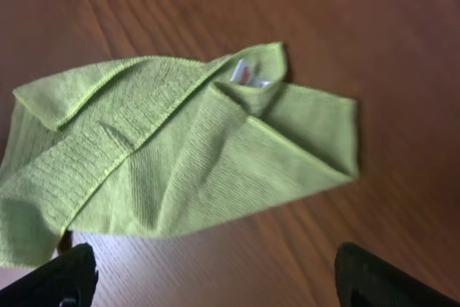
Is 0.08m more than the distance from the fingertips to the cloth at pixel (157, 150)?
no
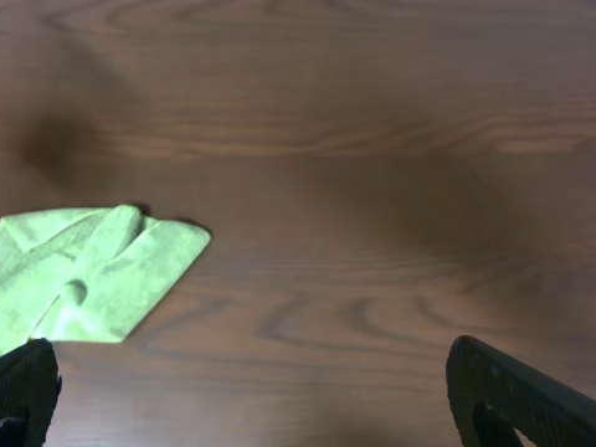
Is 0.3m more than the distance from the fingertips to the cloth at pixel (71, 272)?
no
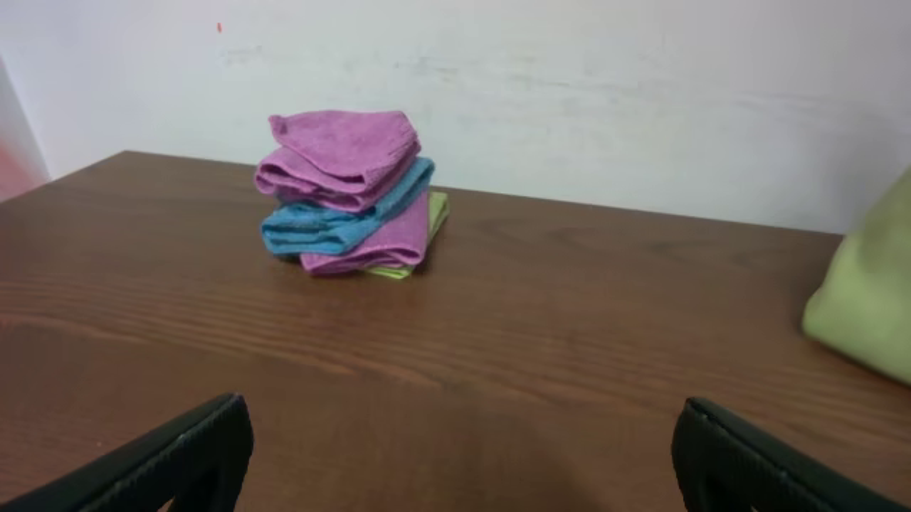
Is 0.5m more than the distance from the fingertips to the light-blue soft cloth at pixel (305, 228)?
yes
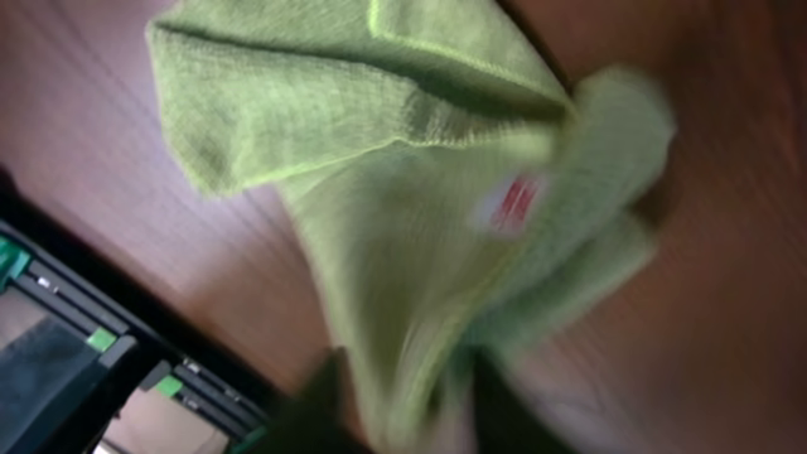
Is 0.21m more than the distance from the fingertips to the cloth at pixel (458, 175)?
yes
